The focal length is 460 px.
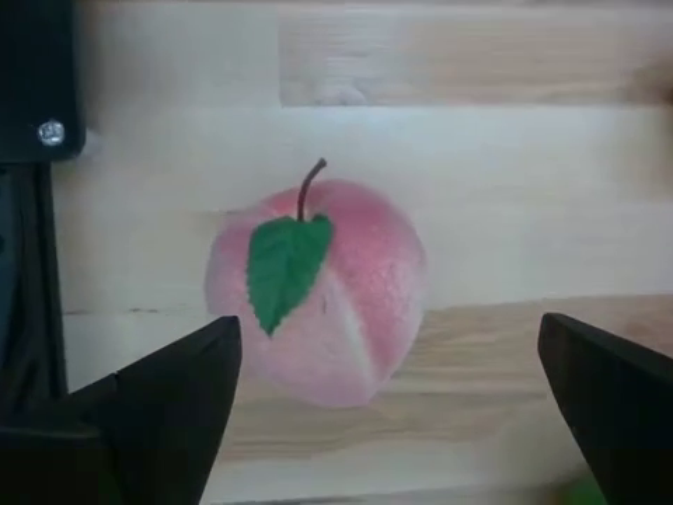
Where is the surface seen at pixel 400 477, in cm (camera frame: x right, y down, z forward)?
(3.1, 11.0, 21.9)

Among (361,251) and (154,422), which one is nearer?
(154,422)

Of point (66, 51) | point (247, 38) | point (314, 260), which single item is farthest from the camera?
point (247, 38)

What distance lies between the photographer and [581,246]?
21.0 centimetres

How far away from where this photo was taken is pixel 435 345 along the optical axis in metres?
0.213

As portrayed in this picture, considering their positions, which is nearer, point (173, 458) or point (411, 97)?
point (173, 458)

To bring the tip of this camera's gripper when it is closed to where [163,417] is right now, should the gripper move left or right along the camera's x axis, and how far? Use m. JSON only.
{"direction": "left", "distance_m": 0.041}

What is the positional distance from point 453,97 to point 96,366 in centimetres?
20.3

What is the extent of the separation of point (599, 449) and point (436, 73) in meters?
0.166

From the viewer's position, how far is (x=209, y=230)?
0.671ft

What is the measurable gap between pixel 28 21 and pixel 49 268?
0.096 metres

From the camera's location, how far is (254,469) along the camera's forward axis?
216 mm

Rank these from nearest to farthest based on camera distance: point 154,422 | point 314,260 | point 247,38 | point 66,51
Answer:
point 154,422 → point 314,260 → point 66,51 → point 247,38

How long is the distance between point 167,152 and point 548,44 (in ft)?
0.579

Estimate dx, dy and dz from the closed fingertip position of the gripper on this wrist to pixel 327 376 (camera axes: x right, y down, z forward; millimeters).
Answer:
(-16, 16, 24)

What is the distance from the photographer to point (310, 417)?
21.3 cm

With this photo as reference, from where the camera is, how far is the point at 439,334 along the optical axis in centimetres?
21.2

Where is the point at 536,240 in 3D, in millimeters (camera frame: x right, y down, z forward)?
(93, -6, 209)

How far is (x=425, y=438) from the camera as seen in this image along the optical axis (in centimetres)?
21.7

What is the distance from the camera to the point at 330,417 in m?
0.213

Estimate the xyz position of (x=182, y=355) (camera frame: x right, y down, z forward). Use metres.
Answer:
(-0.028, 0.019, 0.083)

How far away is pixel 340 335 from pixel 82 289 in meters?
0.138

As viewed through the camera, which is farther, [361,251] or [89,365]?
[89,365]

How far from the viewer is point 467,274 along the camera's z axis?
21.0cm

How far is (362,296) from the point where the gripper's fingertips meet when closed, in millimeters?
24

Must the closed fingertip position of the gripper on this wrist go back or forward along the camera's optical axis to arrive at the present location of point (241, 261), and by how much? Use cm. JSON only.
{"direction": "forward", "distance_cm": 2.5}

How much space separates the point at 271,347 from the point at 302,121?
0.367ft
